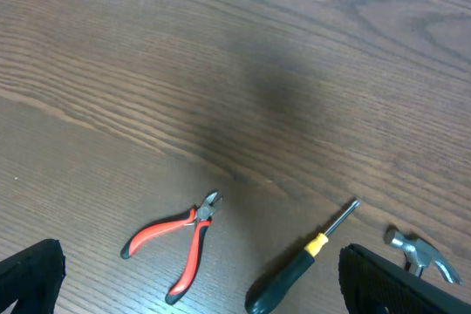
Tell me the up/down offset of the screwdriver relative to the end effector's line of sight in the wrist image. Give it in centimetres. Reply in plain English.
Roughly 15.3 centimeters down.
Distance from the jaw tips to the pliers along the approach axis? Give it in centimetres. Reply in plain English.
15.4 centimeters.
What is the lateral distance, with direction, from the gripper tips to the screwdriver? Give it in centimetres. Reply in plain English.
Estimate: 5.5 centimeters to the right.
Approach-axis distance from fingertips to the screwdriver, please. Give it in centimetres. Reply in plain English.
10.0 centimeters.
